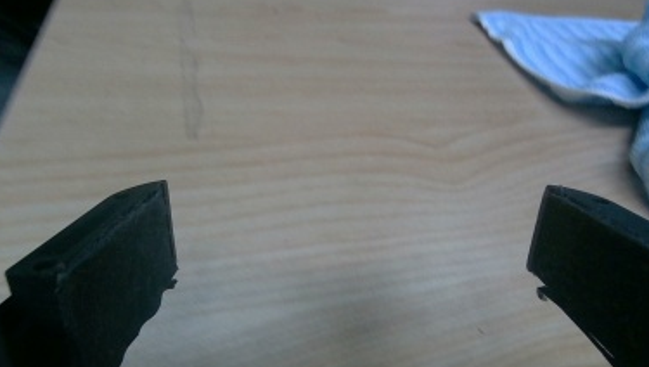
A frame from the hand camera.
<question>What is the true 3D distance from the surface at (96, 288) to the surface at (386, 26)? [millimetres]</question>
<answer>278 mm.</answer>
<question>So how far away from us is the surface at (565, 42) in this picture? [millimetres]</question>
<answer>313 mm.</answer>
<question>From the camera, how far is the surface at (260, 213)? [millimetres]</question>
<answer>153 mm.</answer>
<question>I'd like the distance from the camera to the surface at (237, 142). [millimetres]</question>
<answer>179 mm.</answer>
